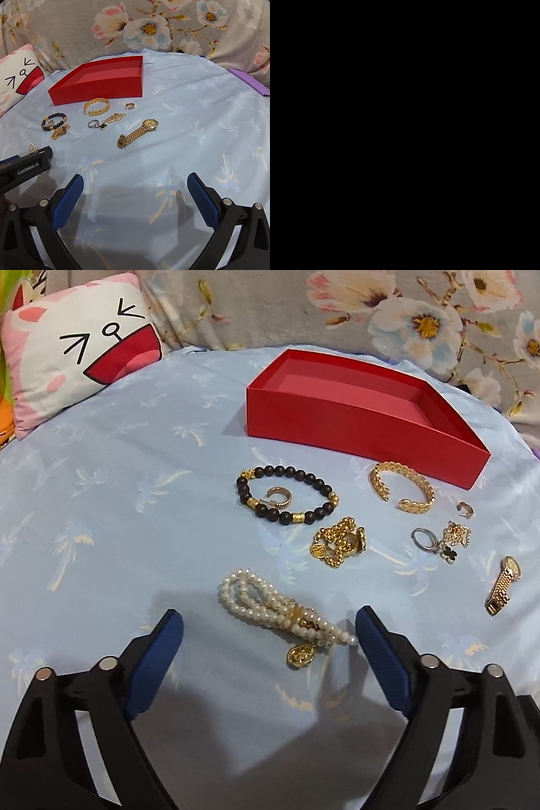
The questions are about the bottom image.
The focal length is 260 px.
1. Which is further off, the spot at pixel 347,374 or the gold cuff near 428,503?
the spot at pixel 347,374
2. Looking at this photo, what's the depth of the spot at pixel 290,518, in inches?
6.2 in
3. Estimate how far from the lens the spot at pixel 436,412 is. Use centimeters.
27.9 cm
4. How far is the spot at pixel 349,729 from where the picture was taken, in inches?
3.5 in
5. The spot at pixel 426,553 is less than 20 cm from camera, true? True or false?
true
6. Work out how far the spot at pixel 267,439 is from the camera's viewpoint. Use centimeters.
22.7 cm
